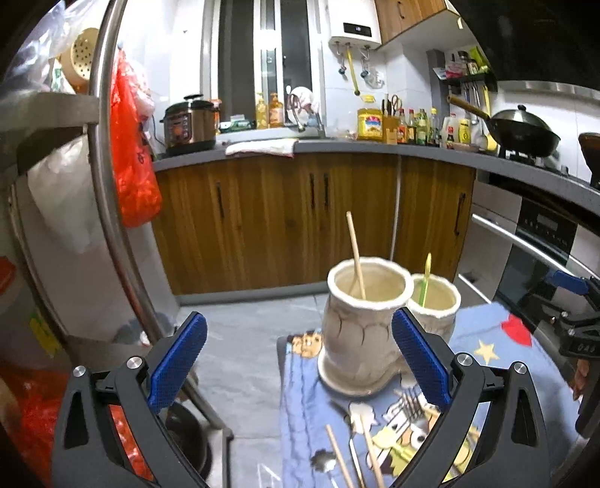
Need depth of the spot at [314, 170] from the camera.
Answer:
958 millimetres.
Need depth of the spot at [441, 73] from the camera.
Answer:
892 millimetres.
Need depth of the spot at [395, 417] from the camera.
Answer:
203 millimetres.
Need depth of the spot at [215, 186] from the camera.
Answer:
916 millimetres.
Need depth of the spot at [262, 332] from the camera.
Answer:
1014 millimetres.
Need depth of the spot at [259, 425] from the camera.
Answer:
598 millimetres.
